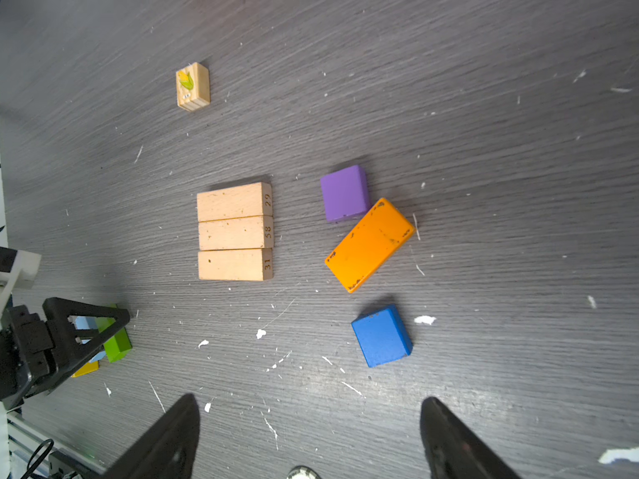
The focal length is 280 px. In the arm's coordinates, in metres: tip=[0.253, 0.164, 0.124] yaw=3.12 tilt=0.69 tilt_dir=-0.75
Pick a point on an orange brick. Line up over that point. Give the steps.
Orange brick: at (369, 242)
Going straight down, the gripper lands at: (387, 331)
Offset right in the image: about -0.013 m
Offset up in the image: about 0.053 m
Image right, in the arm's axes = (cos(yaw), sin(yaw)) = (cos(3.12), sin(3.12)) = (-1.000, 0.022)
Image up, in the arm's axes = (-sin(yaw), cos(yaw)) = (-0.022, -1.000)
Move = offset right * image right + offset up * image up = -0.013 * (-1.000, 0.022) + 0.053 * (-0.022, -1.000) = (0.012, -0.053) m
Goal = tip + move = (0.253, 0.164) + (0.012, -0.053) = (0.265, 0.111) m
Distance to move = sqrt(0.012^2 + (-0.053)^2) = 0.054 m
Lined up already (within 0.02 m)? 0.054 >= 0.02, so no
